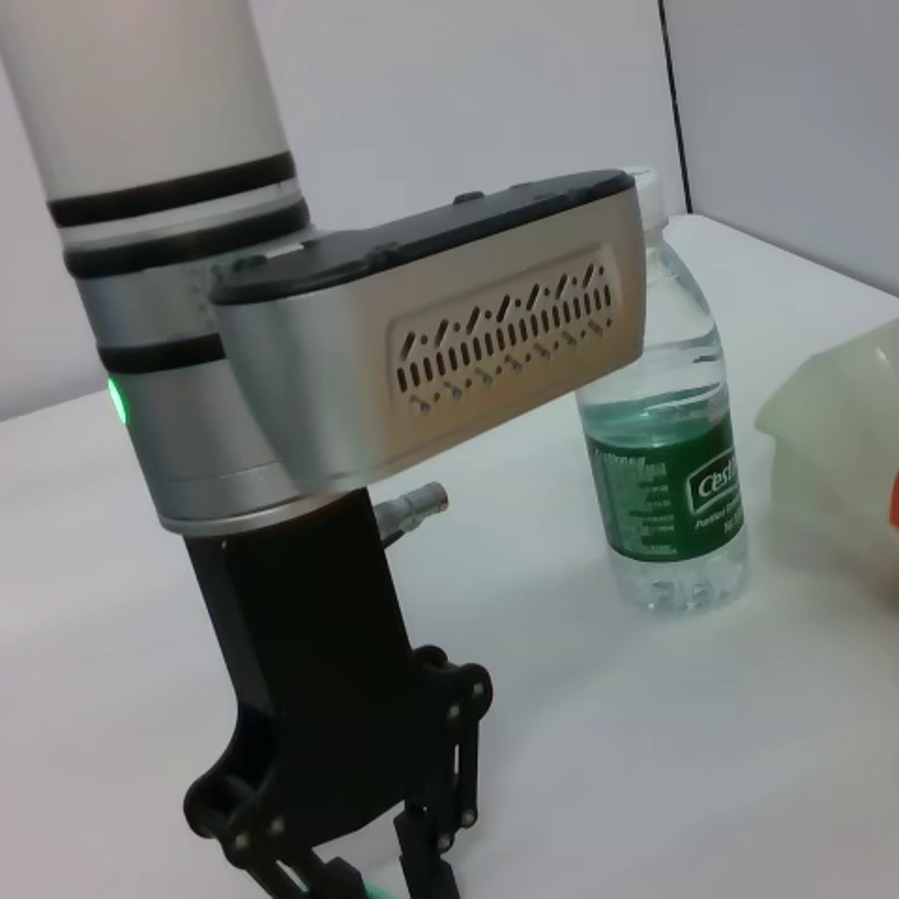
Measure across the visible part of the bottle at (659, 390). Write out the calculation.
Physical size ≈ 5.8 cm
Opposite edges: (577, 401), (726, 382)
Apparent size = sqrt((726 - 577)^2 + (401 - 382)^2) = 150 px
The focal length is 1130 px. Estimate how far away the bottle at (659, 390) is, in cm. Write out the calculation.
Depth = focal length * physical size / apparent size = 1130 * 5.8 / 150 = 43.7 cm
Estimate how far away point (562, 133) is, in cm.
88.8
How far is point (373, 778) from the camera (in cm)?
30.6
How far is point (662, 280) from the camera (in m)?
0.418
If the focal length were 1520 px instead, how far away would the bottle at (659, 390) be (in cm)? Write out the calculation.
Depth = focal length * physical size / apparent size = 1520 * 5.8 / 150 = 58.8 cm
